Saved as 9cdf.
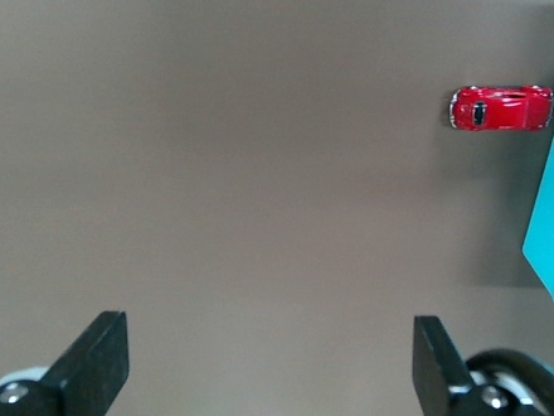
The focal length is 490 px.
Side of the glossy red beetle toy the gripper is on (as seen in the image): left
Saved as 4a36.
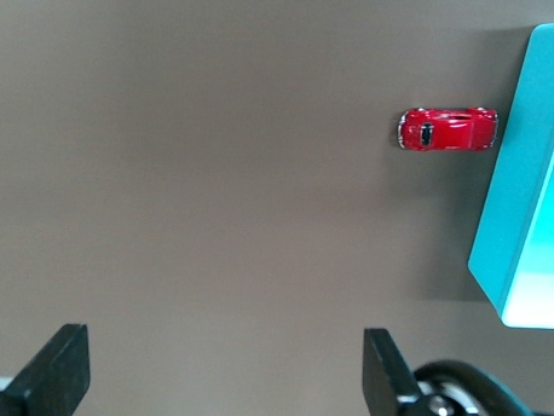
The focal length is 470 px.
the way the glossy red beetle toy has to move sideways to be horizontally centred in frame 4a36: left.
